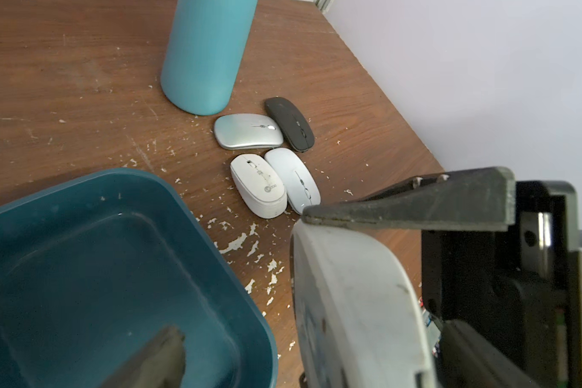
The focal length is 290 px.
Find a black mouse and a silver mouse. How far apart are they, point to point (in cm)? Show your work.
Black mouse: pixel (289, 123), depth ~ 48.2 cm
Silver mouse: pixel (249, 131), depth ~ 43.0 cm
Offset across the image ~ 6.1 cm
Depth offset = 48.2 - 43.0 = 5.2 cm
Straight-line distance = sqrt(offset across the image**2 + depth offset**2) = sqrt(6.1**2 + 5.2**2) = 8.0 cm
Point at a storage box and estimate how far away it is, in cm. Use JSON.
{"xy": [93, 299], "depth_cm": 25.7}
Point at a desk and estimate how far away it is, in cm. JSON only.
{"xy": [27, 56], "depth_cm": 34.3}
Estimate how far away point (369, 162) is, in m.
0.575
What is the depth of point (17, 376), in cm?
21.1
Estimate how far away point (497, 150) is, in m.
0.681
